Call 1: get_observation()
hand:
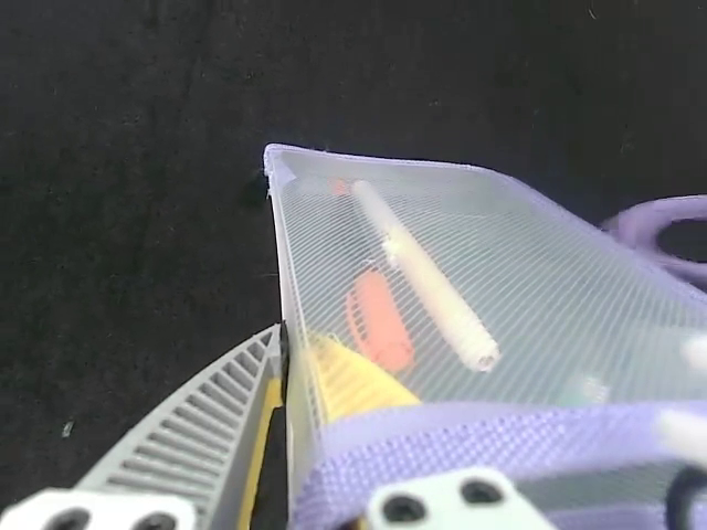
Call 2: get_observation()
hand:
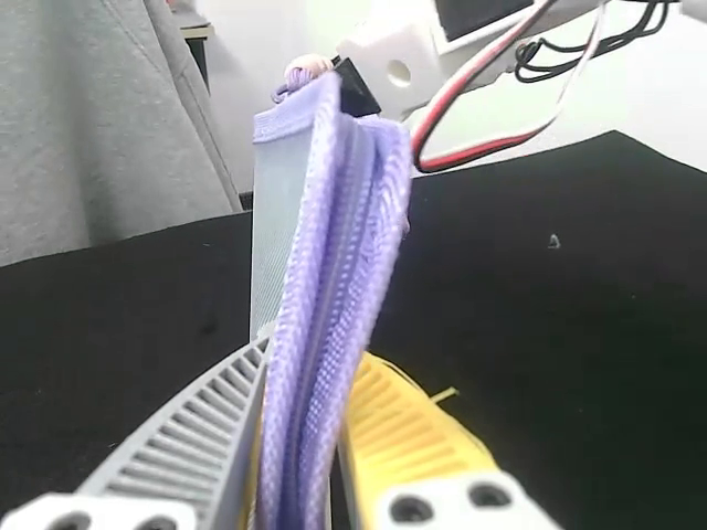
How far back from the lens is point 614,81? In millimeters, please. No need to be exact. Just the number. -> 788
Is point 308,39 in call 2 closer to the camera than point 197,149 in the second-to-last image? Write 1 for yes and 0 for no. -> 0
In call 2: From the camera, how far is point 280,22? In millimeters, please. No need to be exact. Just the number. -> 1495
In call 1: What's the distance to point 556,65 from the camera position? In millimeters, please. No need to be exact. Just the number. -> 316
